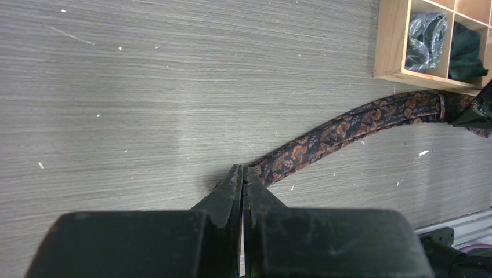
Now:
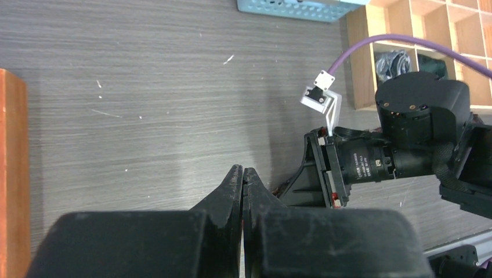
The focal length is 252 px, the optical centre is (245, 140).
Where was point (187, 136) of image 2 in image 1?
[179, 82]
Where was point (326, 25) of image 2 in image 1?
out of view
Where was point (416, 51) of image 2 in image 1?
[454, 16]
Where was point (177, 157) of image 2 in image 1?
[164, 106]
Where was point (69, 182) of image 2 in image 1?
[18, 122]
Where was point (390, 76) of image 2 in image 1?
[423, 41]
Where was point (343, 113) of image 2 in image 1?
[358, 78]
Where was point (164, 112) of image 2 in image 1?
[152, 45]
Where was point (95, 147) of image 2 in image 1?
[56, 81]
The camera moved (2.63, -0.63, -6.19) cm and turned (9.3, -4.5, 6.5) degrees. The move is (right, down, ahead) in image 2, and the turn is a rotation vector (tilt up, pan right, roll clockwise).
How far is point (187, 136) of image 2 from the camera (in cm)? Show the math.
Same point in image 1: (179, 82)
Lens distortion: small
Without the rotation = (179, 82) rotated by (-9.3, 4.5, -6.5) degrees = (197, 131)
Disparity in x = 197 - 187 = 10 px
Pixels from centre = 197 - 245 = -48 px
Depth = (focal length * move right - pixels from centre * move ahead) / disparity = (252 * 2.63 - (-48) * (-6.19)) / 10 = (662.76 - 297.12) / 10 = 365.64 / 10 = 36.6 cm
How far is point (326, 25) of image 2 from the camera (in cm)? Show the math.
Same point in image 1: out of view, so can't triangulate
Depth ≈ 46.5 cm
